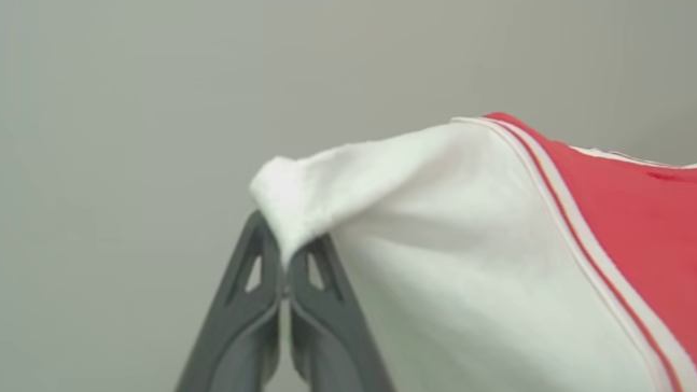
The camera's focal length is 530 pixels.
the spot at pixel 384,71 z-depth	45 centimeters
the plain pale wall @ 3,12 depth from viewpoint	34 centimeters
